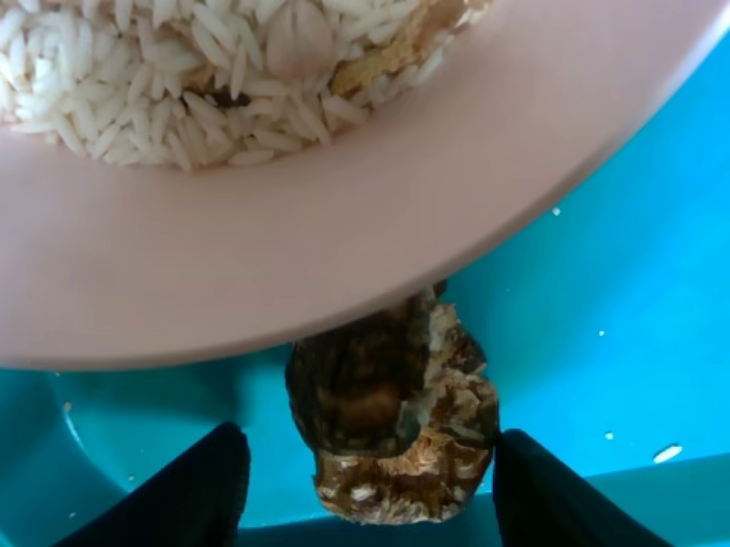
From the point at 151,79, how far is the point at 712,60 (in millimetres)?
89

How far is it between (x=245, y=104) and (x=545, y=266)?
62 millimetres

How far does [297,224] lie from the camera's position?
58 millimetres

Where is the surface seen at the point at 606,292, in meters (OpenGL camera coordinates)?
(0.048, -0.004, -0.097)

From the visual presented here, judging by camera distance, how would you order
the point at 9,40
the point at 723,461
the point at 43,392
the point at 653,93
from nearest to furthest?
the point at 653,93 → the point at 9,40 → the point at 43,392 → the point at 723,461

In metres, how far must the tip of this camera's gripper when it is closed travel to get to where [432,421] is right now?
0.02

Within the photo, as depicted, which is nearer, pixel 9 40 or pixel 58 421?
pixel 9 40

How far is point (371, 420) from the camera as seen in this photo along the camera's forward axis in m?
0.06

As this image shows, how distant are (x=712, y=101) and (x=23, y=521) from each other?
14.8cm

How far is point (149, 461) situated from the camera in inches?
4.13

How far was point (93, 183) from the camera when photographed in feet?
0.21

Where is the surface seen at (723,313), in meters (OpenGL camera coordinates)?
(0.075, -0.008, -0.101)

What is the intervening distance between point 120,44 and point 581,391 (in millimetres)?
105

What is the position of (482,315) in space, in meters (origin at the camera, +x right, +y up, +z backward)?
(0.023, -0.008, -0.097)

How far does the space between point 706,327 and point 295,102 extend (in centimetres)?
9.5

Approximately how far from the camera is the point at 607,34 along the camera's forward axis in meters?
0.04

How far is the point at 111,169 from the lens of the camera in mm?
67

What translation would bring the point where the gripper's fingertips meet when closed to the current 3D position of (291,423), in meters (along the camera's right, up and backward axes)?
(-0.016, 0.003, -0.009)

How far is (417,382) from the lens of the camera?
6.3 cm

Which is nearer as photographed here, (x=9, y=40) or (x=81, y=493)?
(x=9, y=40)

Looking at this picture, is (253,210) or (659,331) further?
(659,331)

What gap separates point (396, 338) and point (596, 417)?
0.07 m

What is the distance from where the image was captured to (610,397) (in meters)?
0.11

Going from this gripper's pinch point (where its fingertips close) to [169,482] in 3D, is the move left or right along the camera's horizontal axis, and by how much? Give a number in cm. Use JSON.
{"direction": "left", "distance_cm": 2.8}

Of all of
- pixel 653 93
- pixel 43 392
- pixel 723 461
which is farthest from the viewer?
pixel 723 461

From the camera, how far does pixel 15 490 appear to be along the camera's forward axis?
3.67 inches

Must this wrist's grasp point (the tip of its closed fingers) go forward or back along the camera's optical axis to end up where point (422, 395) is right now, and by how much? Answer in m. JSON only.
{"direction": "back", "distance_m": 0.031}
